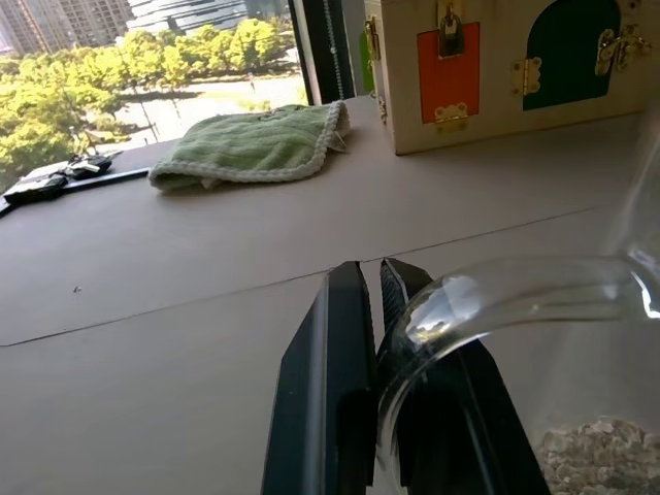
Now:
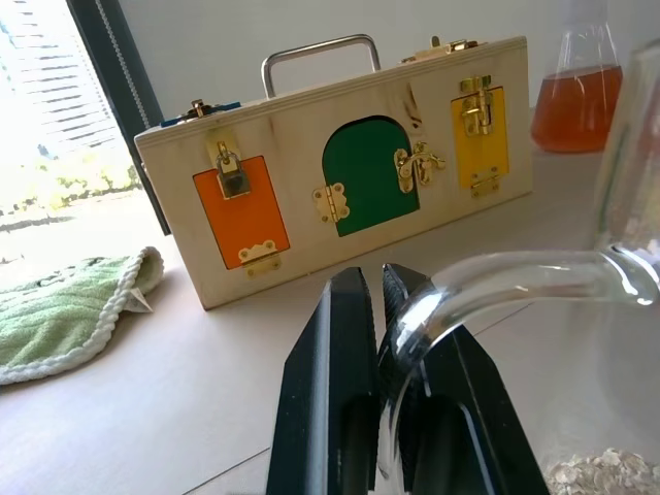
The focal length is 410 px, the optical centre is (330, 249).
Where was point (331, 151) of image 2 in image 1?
[540, 24]
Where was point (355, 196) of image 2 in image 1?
[548, 73]
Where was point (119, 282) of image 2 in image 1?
[325, 124]
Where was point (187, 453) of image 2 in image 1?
[405, 231]
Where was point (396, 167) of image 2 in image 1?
[598, 48]
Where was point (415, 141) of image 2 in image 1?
[626, 22]
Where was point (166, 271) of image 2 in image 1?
[351, 126]
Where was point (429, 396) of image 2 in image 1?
on the gripper
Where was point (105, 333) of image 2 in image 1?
[321, 159]
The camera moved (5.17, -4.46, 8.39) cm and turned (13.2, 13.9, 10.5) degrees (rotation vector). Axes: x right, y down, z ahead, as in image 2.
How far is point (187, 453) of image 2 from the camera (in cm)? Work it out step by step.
Match in image 1: (405, 231)
Lens distortion: small
Corrected for the turn = (405, 231) rotated by (-13.2, -13.9, -10.5) degrees = (309, 322)
Disparity in y = 322 - 453 = -131 px
Pixels from centre = 322 - 249 = 73 px
Depth = (focal length * move down - pixels from centre * move ahead) / disparity = (410 * (-4.46) - 73 * 8.39) / (-131) = (-1828.6 - 612.47) / (-131) = -2441.07 / (-131) = 18.6 cm
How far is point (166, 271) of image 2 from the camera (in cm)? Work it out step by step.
Match in image 1: (351, 126)
Lens distortion: small
Corrected for the turn = (351, 126) rotated by (-13.2, -13.9, -10.5) degrees = (238, 230)
Disparity in x = 238 - 166 = 72 px
Pixels from centre = 238 - 330 = -92 px
Depth = (focal length * move right - pixels from centre * move ahead) / disparity = (410 * 5.17 - (-92) * 8.39) / 72 = (2119.7 - (-771.88)) / 72 = 2891.58 / 72 = 40.2 cm
